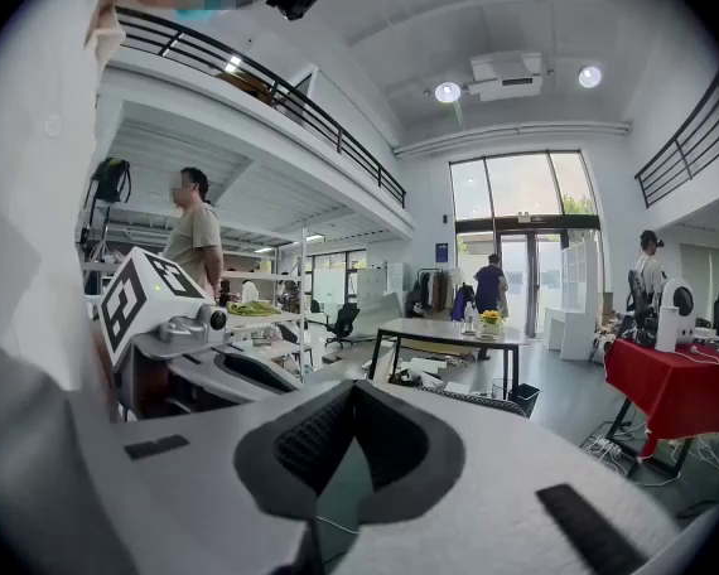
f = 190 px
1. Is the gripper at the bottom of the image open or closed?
The gripper appears to be partly open, with its jaws meeting or nearly meeting at the far end and a gap between them nearer the camera.
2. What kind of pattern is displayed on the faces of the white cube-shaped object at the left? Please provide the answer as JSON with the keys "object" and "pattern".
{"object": "white cube-shaped object", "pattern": "black and white square fiducial-style markers"}
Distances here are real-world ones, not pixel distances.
3. Distance from pixel 302,222 to pixel 344,209?
1.31 m.
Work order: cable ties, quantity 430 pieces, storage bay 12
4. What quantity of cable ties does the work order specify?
430 pieces
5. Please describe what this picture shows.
The picture shows a wide-angle view from a gripper inside a bright, high-ceilinged workspace with several people, tables, scattered equipment, a railed mezzanine and tall glass doors.
6. Length of the straight line joining pixel 439,310 and the gray table at 452,334?
2.97 m.
7. Could you check if the gray table at 452,334 is closer to the camera than 3 m? Answer yes or no.
Yes.
